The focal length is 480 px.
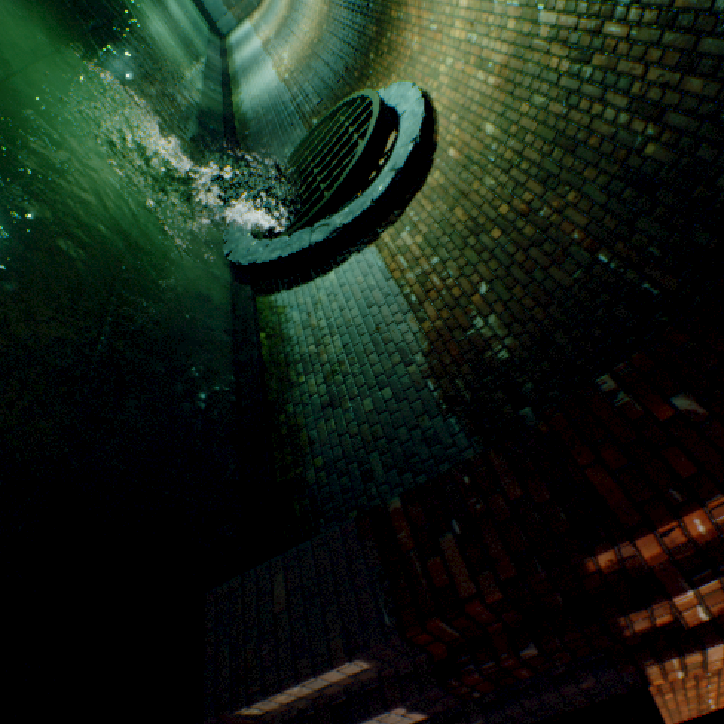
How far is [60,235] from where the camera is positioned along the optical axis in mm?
4311

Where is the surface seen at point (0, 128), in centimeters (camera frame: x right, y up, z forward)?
(-332, 213, 439)

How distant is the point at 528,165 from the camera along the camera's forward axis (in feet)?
14.1

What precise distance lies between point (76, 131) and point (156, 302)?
264cm

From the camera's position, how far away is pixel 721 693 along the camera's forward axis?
14.4ft

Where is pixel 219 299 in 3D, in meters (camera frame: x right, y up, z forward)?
(-1.78, 0.76, 5.90)

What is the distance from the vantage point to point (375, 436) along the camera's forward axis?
3.71 metres

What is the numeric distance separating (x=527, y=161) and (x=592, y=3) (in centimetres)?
110

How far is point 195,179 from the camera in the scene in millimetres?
8567

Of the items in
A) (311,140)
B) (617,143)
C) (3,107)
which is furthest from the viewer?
(311,140)

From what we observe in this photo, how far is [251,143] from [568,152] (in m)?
8.83

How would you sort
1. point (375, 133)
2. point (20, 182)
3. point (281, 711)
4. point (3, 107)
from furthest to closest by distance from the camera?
point (375, 133)
point (3, 107)
point (20, 182)
point (281, 711)

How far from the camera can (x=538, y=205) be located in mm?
4050

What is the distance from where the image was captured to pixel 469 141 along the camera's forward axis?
17.2 feet

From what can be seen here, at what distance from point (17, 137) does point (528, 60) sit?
4.82 metres

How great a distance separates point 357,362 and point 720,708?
5401mm

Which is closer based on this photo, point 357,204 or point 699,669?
point 699,669

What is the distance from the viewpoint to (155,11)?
15.7 m

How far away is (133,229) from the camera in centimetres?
547

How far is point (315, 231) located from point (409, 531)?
436 centimetres

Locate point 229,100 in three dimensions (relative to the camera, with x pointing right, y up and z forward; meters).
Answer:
(-4.12, 8.01, 15.05)

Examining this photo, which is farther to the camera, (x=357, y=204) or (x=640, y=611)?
(x=357, y=204)

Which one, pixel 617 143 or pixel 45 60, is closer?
pixel 617 143
